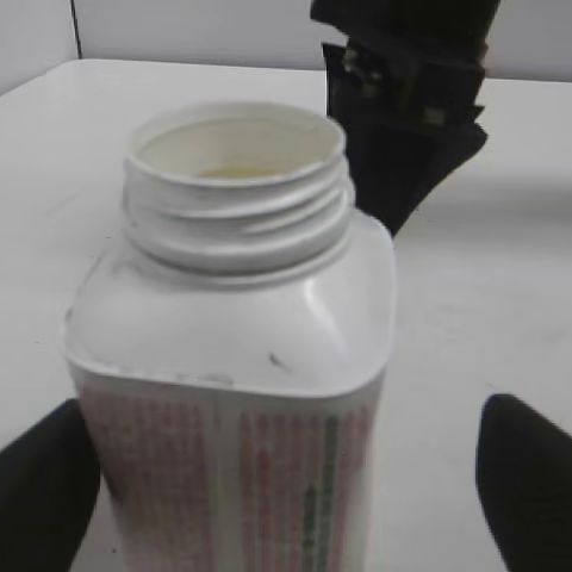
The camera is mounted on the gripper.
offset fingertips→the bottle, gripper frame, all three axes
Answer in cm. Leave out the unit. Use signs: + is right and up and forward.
(-0.9, 3.5, -2.4)

